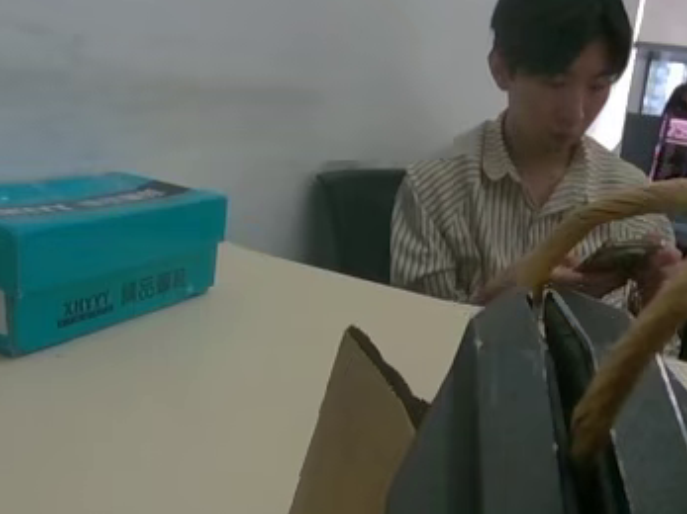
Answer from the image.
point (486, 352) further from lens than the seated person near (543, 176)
No.

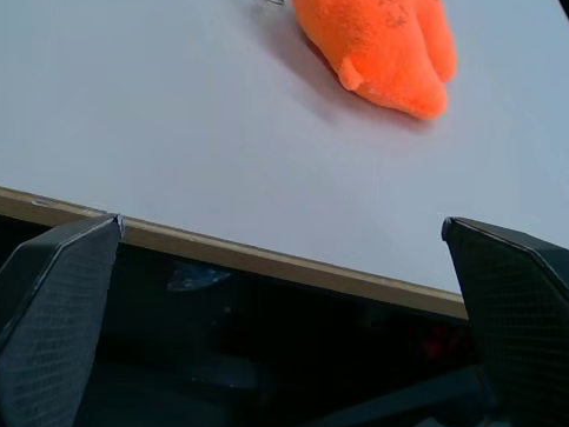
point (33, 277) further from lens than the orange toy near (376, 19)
No.

